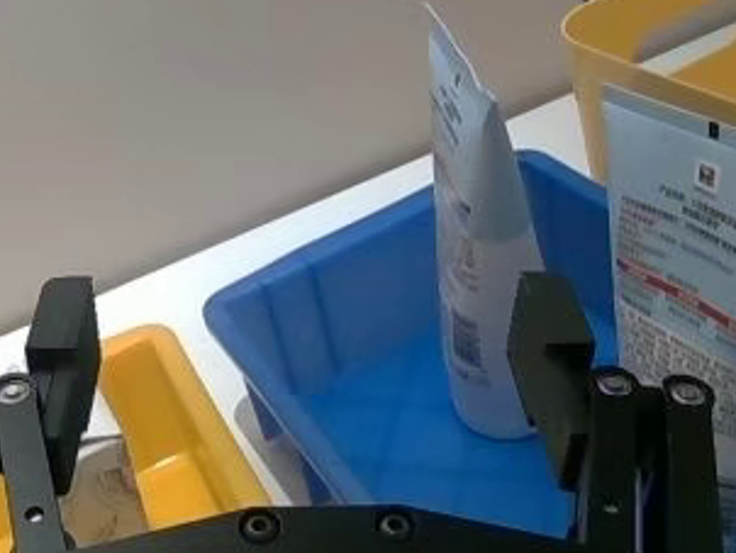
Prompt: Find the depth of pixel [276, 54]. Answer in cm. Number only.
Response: 50.7

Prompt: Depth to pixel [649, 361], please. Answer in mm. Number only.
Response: 300

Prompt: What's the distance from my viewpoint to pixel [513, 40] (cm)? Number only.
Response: 59.7

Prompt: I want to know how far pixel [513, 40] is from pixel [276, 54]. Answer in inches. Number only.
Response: 6.6

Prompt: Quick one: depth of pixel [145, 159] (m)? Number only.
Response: 0.498

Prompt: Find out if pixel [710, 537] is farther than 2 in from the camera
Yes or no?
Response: Yes

